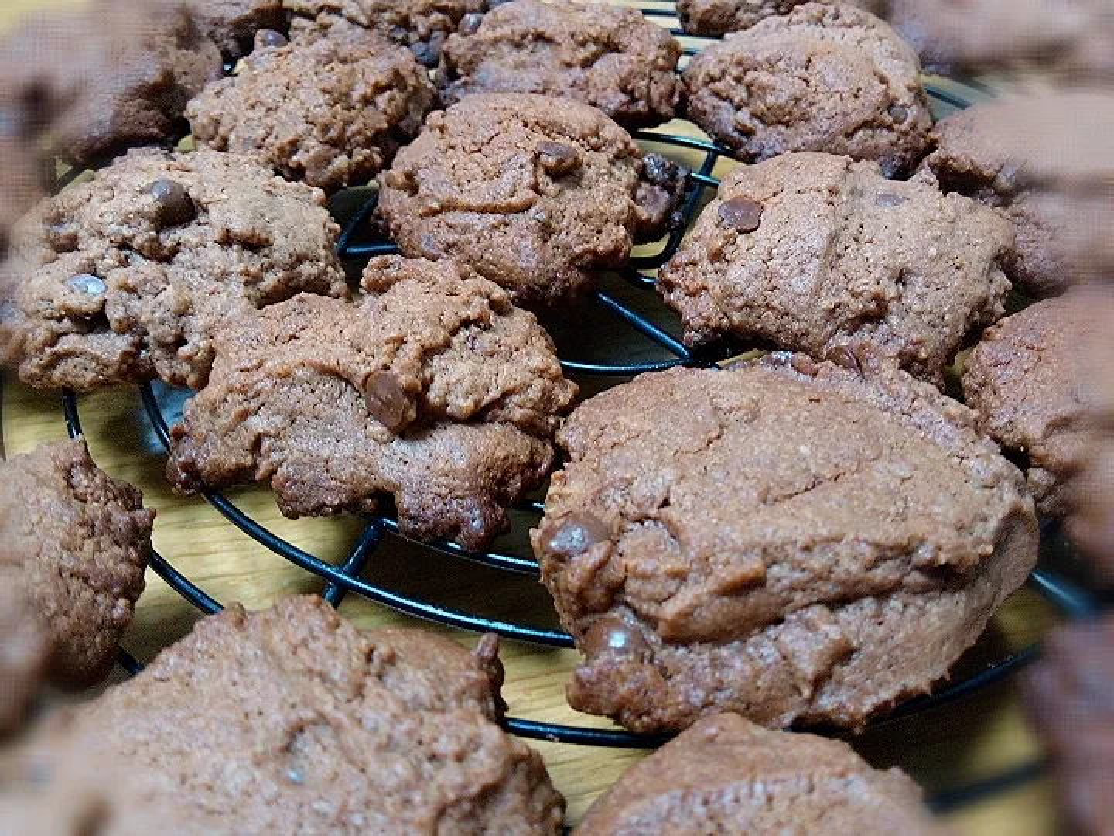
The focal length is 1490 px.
I need the actual distance from the cookie seen at (322, 731) to the chocolate chip seen at (576, 534), not the on-screen one.
A: 1.7in B: 1.1in C: 0.7in D: 0.4in
A
Estimate depth: the cookie seen at (322, 731).
A: 3.4in B: 7.1in C: 14.8in D: 31.1in
B
The surface at (1091, 459) closer than the surface at (401, 200)?
A: No B: Yes
B
